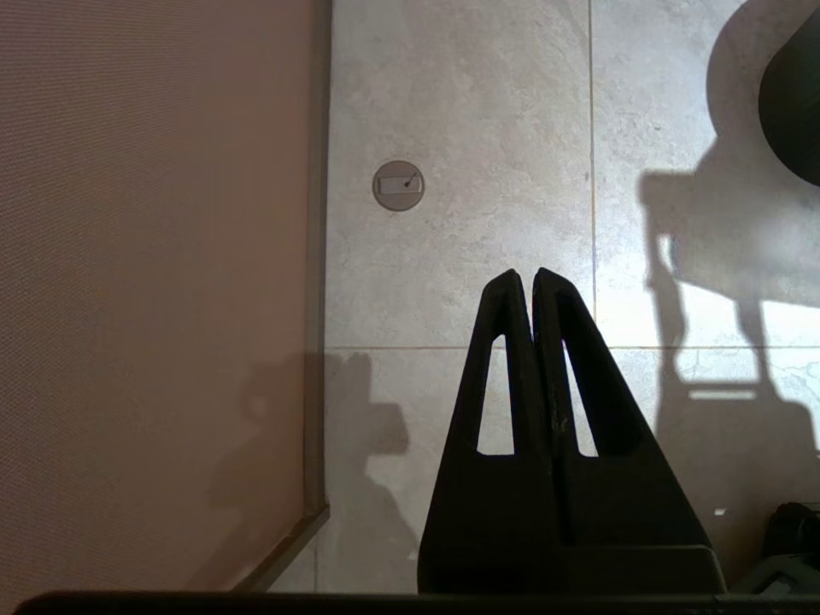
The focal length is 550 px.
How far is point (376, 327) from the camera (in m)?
0.621
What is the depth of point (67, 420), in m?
0.270
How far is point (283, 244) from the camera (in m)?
0.513
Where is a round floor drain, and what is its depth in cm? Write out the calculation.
Location: (399, 180)
Opposite edges: (372, 185), (424, 185)
Size in the image = 424 − 372 = 52 px
True size ≈ 5.8 cm
Depth = focal length × true size / size in the image = 550 × 5.8 / 52 = 61.3 cm
